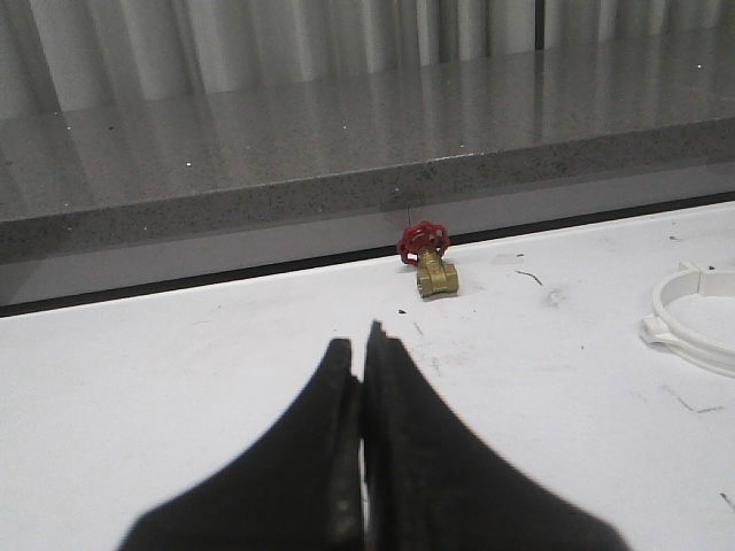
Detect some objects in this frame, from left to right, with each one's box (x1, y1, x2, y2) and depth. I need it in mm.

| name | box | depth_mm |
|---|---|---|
| brass valve | [397, 220, 458, 297] | 538 |
| white plastic ring | [641, 263, 735, 377] | 405 |

